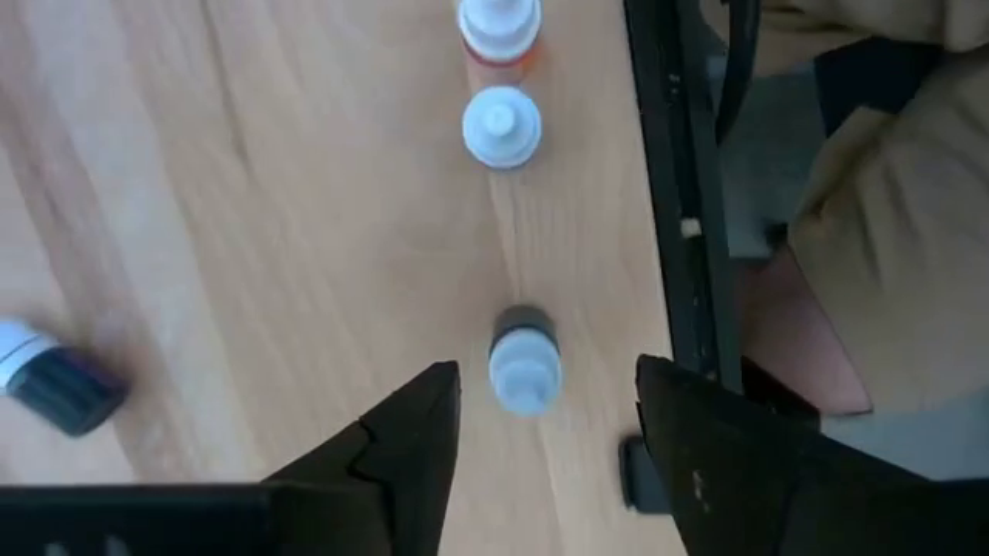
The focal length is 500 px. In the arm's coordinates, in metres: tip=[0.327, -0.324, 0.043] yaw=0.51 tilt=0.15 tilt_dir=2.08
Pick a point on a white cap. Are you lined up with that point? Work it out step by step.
White cap: pixel (523, 363)
Where the gripper would land: (543, 366)
Error right in the image ≈ -0.004 m
Error up in the image ≈ 0.000 m
Image right, in the arm's axes = (cos(yaw), sin(yaw)) = (cos(0.51), sin(0.51)) = (0.873, 0.488)
Image up, in the arm's axes = (-sin(yaw), cos(yaw)) = (-0.488, 0.873)
Move = error right × image right + error up × image up = -0.004 × (0.873, 0.488) + 0.000 × (-0.488, 0.873) = (-0.003, -0.002) m
Target = tip + move = (0.327, -0.324) + (-0.003, -0.002) = (0.324, -0.326) m
Length of the move = √((-0.003)² + (-0.002)²) = 0.004 m
Lined up (within 0.02 m)? 0.004 < 0.02, so yes
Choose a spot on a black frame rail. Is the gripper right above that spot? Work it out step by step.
Black frame rail: pixel (666, 184)
Where the gripper would land: (543, 366)
Error right in the image ≈ 0.036 m
Error up in the image ≈ 0.040 m
Image right, in the arm's axes = (cos(yaw), sin(yaw)) = (cos(0.51), sin(0.51)) = (0.873, 0.488)
Image up, in the arm's axes = (-sin(yaw), cos(yaw)) = (-0.488, 0.873)
Move = error right × image right + error up × image up = 0.036 × (0.873, 0.488) + 0.040 × (-0.488, 0.873) = (0.012, 0.052) m
Target = tip + move = (0.327, -0.324) + (0.012, 0.052) = (0.339, -0.272) m
Length of the move = √(0.012² + 0.052²) = 0.053 m
Lined up (within 0.02 m)? 0.053 ≥ 0.02, so no
